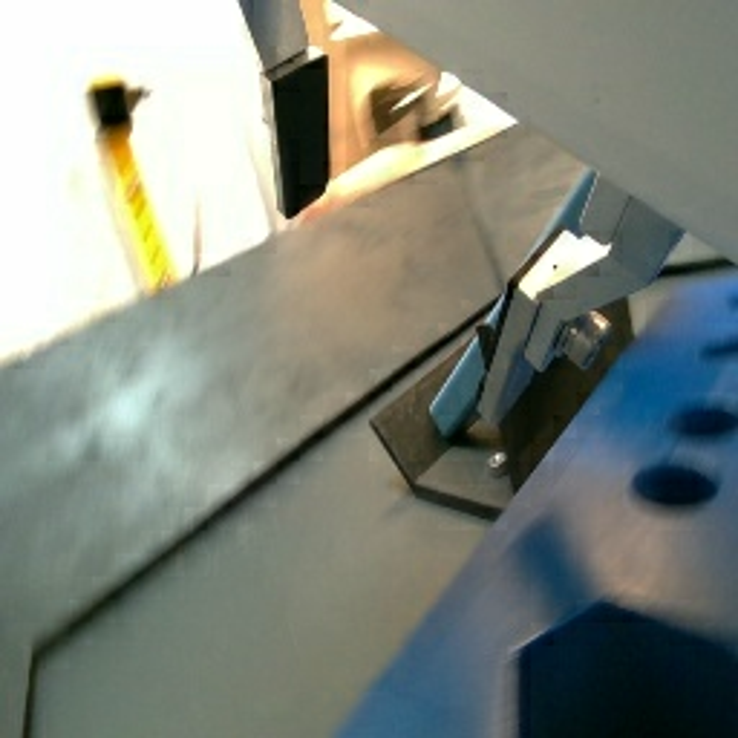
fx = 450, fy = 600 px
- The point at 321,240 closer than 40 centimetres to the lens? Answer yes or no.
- No
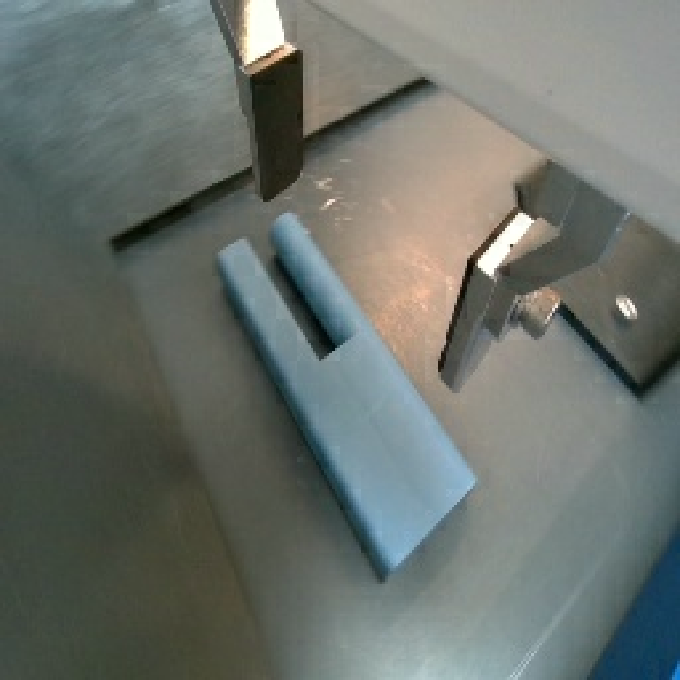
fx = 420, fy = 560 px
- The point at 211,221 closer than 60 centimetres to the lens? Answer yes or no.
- Yes
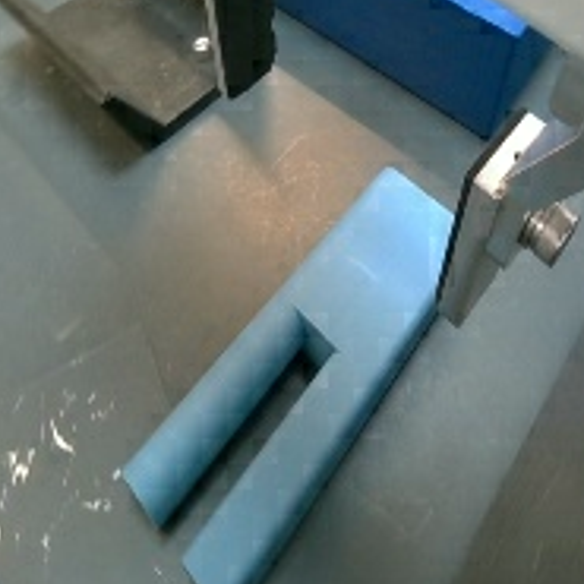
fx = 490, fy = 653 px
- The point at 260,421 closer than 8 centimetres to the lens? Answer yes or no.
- No
